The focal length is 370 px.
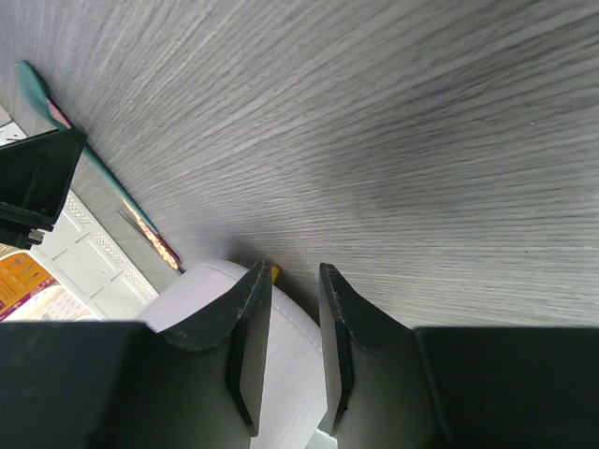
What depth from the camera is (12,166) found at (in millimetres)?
261

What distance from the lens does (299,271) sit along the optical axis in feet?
0.764

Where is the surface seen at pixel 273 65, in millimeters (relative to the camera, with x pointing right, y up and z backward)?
(-10, 58, -134)

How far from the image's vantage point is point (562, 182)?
99 mm

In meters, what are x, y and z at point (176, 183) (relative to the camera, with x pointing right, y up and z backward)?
(-0.088, 0.029, -0.259)

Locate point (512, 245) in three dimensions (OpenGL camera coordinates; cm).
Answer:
(7.1, -0.7, -12.2)

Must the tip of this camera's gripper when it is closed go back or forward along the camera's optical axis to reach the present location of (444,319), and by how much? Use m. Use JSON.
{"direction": "forward", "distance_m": 0.024}

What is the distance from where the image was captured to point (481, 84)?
0.313ft

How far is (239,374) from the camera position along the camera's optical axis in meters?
0.073

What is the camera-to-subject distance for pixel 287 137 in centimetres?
15.5

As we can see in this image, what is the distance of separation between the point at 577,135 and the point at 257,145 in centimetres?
12.2

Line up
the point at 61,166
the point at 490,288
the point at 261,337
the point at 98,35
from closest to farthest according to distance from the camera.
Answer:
the point at 261,337 < the point at 490,288 < the point at 98,35 < the point at 61,166

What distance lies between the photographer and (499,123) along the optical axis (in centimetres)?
9.9

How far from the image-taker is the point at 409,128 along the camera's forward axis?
0.384 ft

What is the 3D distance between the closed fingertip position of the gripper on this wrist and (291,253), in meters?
0.074

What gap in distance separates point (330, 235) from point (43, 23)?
21.8cm

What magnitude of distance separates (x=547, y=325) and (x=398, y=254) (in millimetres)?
61

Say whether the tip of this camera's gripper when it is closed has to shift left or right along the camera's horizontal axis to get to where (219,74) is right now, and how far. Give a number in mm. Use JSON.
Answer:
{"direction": "left", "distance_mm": 32}

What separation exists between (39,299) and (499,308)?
813 millimetres

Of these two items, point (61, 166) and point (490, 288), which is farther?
point (61, 166)

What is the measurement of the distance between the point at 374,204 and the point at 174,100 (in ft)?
0.389

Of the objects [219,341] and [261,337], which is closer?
[219,341]

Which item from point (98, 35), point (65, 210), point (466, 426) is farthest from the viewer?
point (65, 210)

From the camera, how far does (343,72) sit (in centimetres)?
11.8

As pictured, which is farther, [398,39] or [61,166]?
[61,166]

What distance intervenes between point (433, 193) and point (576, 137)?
45mm

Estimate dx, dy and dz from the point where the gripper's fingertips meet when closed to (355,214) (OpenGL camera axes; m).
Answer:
(0.027, 0.022, -0.013)
